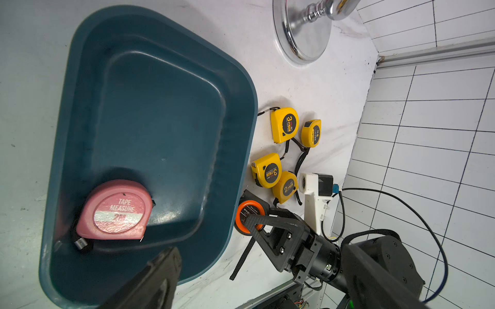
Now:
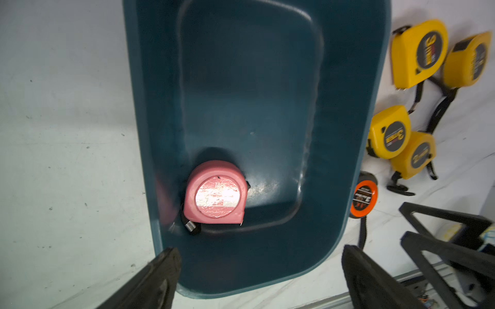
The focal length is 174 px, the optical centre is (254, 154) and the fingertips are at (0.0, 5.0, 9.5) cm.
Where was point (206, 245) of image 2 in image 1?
[96, 264]
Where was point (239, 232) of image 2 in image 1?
[137, 249]
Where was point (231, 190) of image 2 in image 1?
[135, 207]
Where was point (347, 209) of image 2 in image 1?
[232, 221]
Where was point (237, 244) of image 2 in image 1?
[132, 262]
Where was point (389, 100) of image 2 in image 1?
[271, 149]
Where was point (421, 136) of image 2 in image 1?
[288, 174]
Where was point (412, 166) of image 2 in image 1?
[284, 194]
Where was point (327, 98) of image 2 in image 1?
[226, 141]
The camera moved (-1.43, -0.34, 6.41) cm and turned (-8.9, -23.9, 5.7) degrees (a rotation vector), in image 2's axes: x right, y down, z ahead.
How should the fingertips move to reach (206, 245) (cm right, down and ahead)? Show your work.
Match in image 1: (96, 264)
Lens distortion: small
With the camera's turn undone = (96, 264) rotated by (8.9, 23.9, -5.7) degrees = (209, 219)
Shift in y = 219 - 245 = -26 px
Pixels from centre = 219 - 154 = 65 px
Depth = (focal length × move down - pixels from centre × move ahead) / shift = (174 × (-0.34) - 65 × 6.41) / (-26) = (-59.16 - 416.65) / (-26) = -475.81 / (-26) = 18.3 cm
Right of the camera ≈ -5.1 cm
Down from the camera ≈ 9.0 cm
Offset = (right, down, depth) - fingertips = (-5.1, 9.0, 18.3) - (0.0, 5.0, 9.5) = (-5.1, 4.0, 8.8) cm
Is that point where the fingertips would close? no
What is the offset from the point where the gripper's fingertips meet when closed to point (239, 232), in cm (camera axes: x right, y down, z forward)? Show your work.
Match in image 1: (137, 249)
Lens distortion: small
With the camera's turn undone = (137, 249) rotated by (8.9, 23.9, -5.7) degrees = (234, 211)
Shift in y = 211 - 232 = -21 px
Pixels from centre = 211 - 154 = 57 px
Depth = (focal length × move down - pixels from centre × move ahead) / shift = (174 × (-0.34) - 57 × 6.41) / (-21) = (-59.16 - 365.37) / (-21) = -424.53 / (-21) = 20.2 cm
Right of the camera ≈ -1.8 cm
Down from the camera ≈ 8.4 cm
Offset = (right, down, depth) - fingertips = (-1.8, 8.4, 20.2) - (0.0, 5.0, 9.5) = (-1.8, 3.4, 10.7) cm
Is that point where the fingertips would close? no
